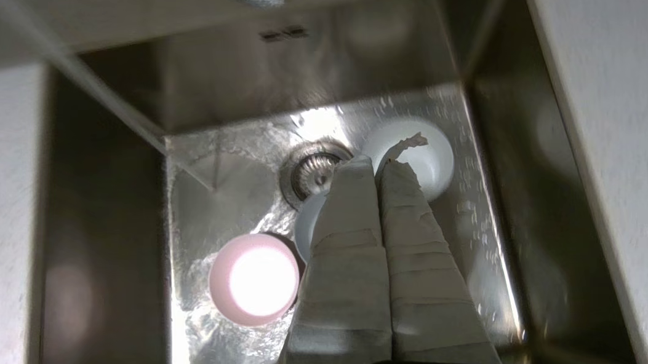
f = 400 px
Query: Does point (184, 239) lie beyond 10 inches of the camera?
Result: Yep.
Query: Tell me the distance from the viewpoint to the pale pink bowl at pixel (255, 280). Measure in inches. A rough figure will do. Answer in a sentence.
Result: From the viewpoint of this photo, the pale pink bowl at pixel (255, 280) is 22 inches away.
Query: Camera distance of the drain strainer at pixel (311, 170), in inches? A rough figure will do. Answer in a sentence.
Result: Relative to the camera, the drain strainer at pixel (311, 170) sits at a depth of 23 inches.
Query: What's nearer the camera in this picture, point (540, 182) or point (156, 184)? Answer in a sentence.
Result: Point (540, 182) and point (156, 184) differ in depth, and the closer of them is point (540, 182).
Query: i need the depth for the white bowl at pixel (426, 153)
Measure in inches. A rough figure will do. Answer in a sentence.
Result: From the look of it, the white bowl at pixel (426, 153) is 21 inches from the camera.
